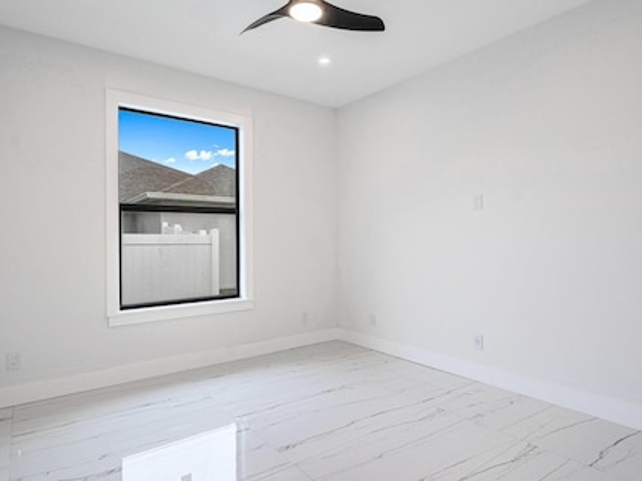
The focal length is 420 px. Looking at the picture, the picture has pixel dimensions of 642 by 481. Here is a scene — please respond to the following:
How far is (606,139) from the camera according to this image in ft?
9.00

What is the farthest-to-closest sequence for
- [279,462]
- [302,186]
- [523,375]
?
[302,186], [523,375], [279,462]

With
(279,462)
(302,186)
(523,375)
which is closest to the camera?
(279,462)

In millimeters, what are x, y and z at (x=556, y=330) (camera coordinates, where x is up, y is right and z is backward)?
(-638, 1668, -3003)

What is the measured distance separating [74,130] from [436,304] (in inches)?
132

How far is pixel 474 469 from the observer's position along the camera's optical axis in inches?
85.4

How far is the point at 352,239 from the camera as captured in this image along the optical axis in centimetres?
473

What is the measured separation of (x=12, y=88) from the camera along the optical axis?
296cm

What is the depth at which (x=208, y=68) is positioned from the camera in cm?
373

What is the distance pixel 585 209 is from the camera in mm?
2854

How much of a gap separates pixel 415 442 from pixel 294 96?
3510 mm

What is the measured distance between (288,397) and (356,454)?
3.02 feet

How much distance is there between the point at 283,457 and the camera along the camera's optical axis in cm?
228

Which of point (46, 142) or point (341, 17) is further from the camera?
point (46, 142)

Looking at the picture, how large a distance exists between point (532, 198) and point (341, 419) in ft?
6.90

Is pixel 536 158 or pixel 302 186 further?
pixel 302 186

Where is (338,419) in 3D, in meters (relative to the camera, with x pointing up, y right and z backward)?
(-1.17, 0.11, -2.75)

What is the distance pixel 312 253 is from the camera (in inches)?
185

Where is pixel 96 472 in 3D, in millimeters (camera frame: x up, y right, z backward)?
(-1187, -1151, -2122)

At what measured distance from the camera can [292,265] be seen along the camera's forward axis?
4528 mm

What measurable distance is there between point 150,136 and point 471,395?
11.4 feet

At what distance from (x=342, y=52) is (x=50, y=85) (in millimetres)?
2276

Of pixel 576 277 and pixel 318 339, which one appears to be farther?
pixel 318 339
